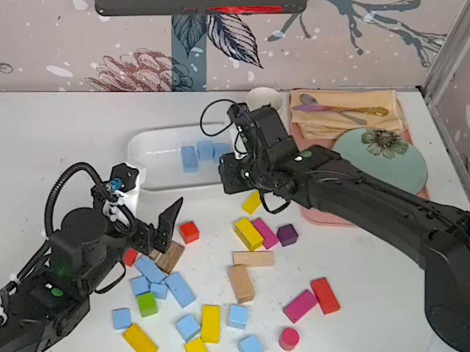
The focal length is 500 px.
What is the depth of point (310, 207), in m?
0.661
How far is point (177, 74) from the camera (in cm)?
123.2
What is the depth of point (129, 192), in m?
0.677
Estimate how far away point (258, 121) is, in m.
0.705
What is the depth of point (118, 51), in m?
1.177
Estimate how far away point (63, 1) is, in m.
1.077
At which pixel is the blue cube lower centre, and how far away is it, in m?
(187, 325), 0.855 m
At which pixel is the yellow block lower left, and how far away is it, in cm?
(138, 340), 85.4 cm
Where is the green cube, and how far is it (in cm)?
(147, 303), 88.1 cm
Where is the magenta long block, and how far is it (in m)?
(298, 306), 0.889 m
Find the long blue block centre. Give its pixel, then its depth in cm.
(181, 290), 90.5 cm
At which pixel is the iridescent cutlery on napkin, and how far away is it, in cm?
(310, 102), 118.4 cm
